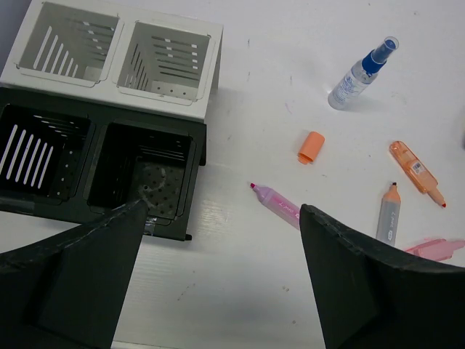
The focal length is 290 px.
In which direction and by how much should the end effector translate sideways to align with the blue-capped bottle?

Probably 162 mm right.

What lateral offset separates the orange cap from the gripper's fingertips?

Best guess: 111 mm right.

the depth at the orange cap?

Depth: 391 mm.

